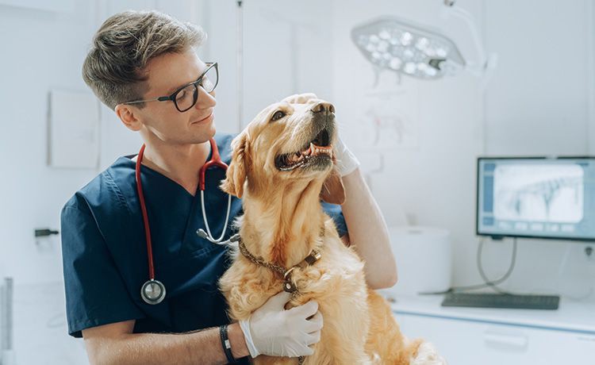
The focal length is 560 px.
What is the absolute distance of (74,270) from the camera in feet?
4.10

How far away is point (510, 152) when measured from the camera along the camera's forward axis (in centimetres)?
281

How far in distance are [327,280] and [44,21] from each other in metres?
1.44

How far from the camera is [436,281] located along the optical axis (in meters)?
2.72

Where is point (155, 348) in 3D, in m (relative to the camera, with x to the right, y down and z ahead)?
(-0.30, 0.36, 1.21)

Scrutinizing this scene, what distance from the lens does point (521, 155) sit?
274 centimetres

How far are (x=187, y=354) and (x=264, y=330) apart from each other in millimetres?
175

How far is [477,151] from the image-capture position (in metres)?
2.90

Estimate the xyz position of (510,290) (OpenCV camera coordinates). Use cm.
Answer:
(107, 54, 283)

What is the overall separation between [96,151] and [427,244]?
1.54m

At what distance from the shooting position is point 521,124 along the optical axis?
278 centimetres

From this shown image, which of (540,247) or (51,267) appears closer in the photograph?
(51,267)

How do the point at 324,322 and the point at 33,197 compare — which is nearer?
the point at 324,322

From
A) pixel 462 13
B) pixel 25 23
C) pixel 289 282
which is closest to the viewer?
pixel 289 282

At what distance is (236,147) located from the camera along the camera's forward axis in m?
1.27

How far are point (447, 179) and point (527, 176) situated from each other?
48 centimetres

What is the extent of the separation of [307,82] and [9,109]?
159 centimetres

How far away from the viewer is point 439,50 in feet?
7.19

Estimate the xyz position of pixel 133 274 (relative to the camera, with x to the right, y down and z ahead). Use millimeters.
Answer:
(-374, 211, 1285)

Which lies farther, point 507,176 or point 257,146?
point 507,176

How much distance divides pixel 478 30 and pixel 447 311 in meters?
1.44

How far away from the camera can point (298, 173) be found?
1177 millimetres

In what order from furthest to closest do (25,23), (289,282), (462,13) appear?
(462,13)
(25,23)
(289,282)
